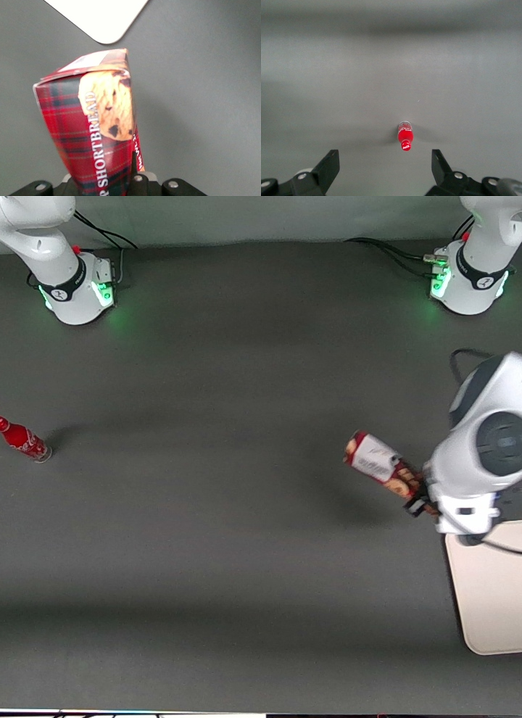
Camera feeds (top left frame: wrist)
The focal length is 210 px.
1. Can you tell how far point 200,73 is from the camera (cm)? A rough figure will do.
34 cm
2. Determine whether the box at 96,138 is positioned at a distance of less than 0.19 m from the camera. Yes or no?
Yes
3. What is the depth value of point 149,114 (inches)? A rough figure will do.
14 in
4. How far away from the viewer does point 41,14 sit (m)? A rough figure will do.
0.34 m
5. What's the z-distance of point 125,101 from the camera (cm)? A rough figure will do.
8 cm
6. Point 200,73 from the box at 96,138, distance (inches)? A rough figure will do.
11 in
